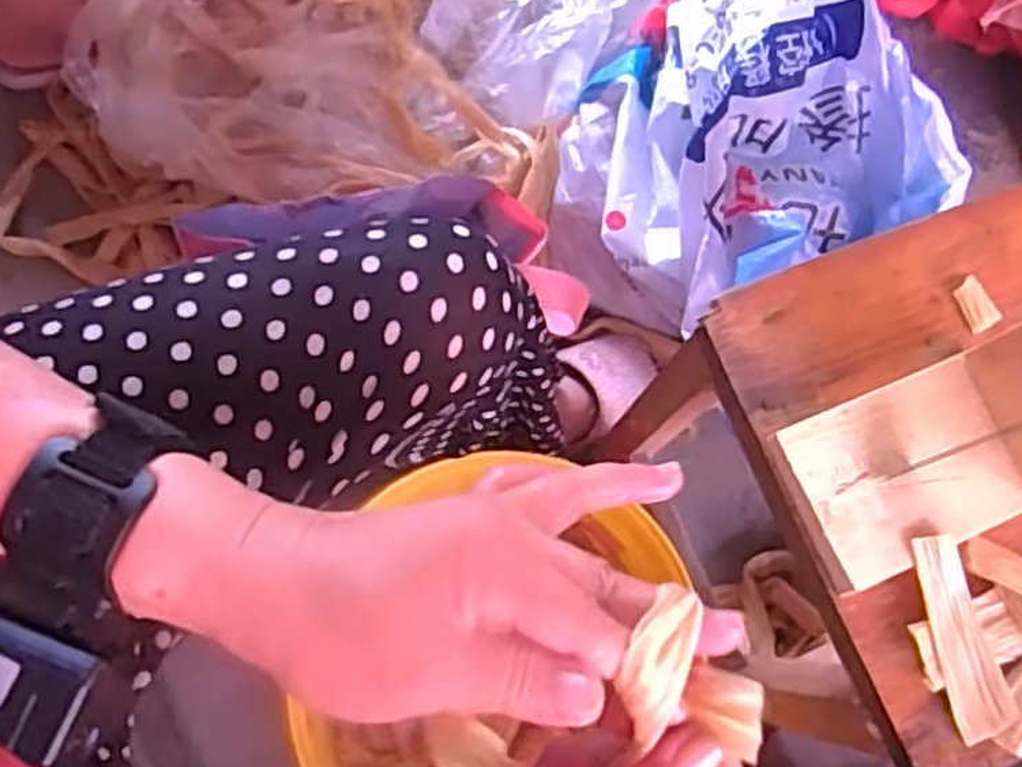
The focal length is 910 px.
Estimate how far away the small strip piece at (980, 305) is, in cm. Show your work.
Opposite edges: (959, 284), (990, 330)
Actual size ≈ 2.8 cm
Apparent size = sqrt((990 - 959)^2 + (330 - 284)^2) = 55 px
Distance from the camera = focal length * actual size / apparent size = 910 * 2.8 / 55 = 46.3 cm
